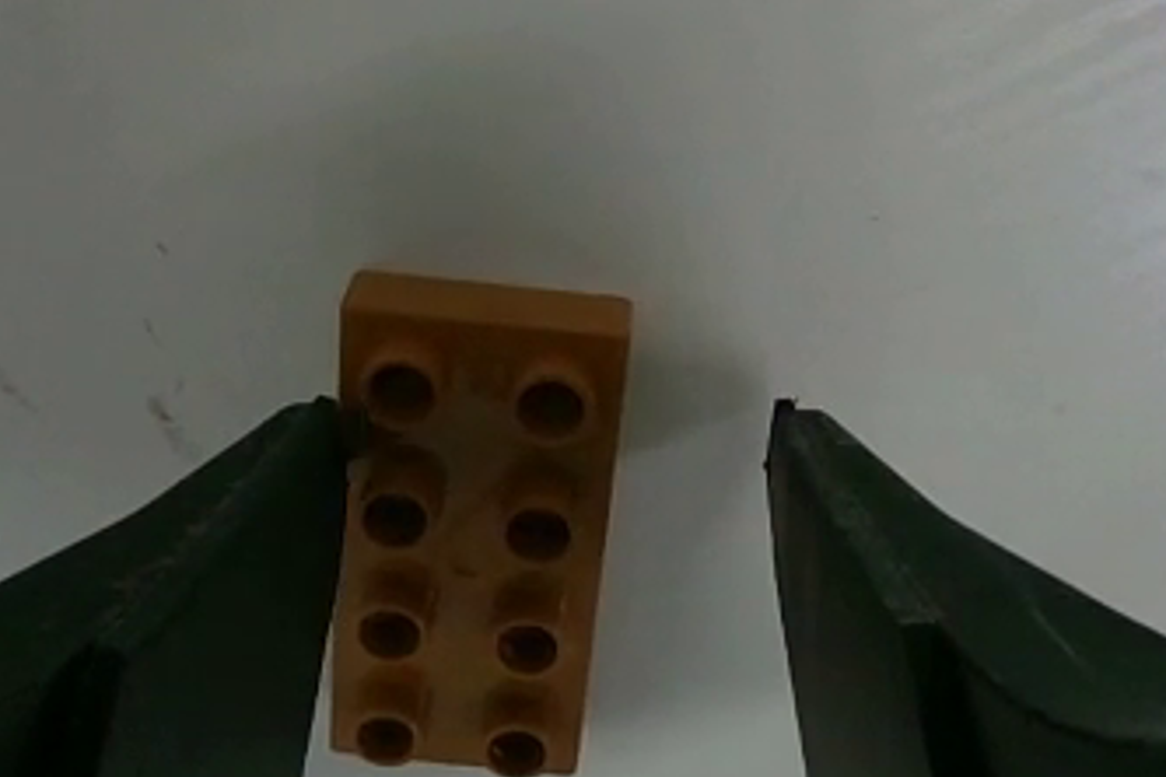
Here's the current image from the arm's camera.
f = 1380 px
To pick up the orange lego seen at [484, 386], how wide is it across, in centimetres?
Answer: 2.9
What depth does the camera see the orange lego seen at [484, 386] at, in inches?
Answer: 5.9
